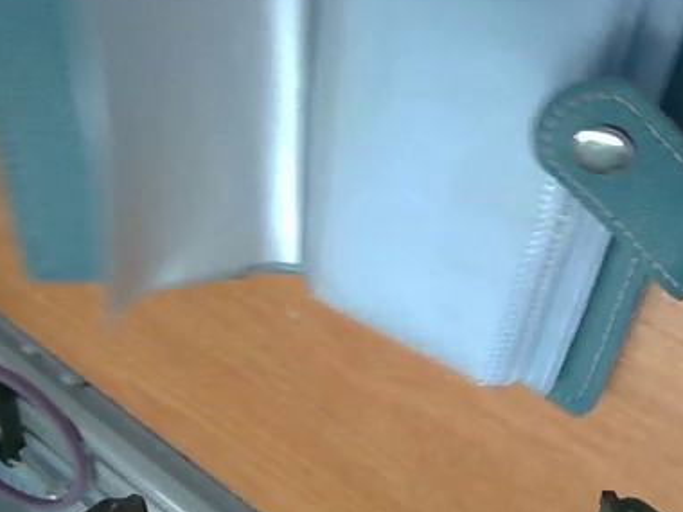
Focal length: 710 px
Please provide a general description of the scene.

A teal item with translucent plastic sleeves lies open on a brown, wood-grained surface, and its stitched strap with a metal snap is visible on the right. A grey metallic edge and part of a purple ring-shaped object appear at the lower left. Small dark tips are visible along the bottom edge of the image.

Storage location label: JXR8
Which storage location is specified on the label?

The specified storage location is JXR8.

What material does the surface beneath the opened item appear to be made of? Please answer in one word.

Wood

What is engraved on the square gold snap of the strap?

The snap is round and silver, with no visible engraving.

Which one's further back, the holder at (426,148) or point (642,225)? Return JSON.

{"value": "holder at (426,148)"}

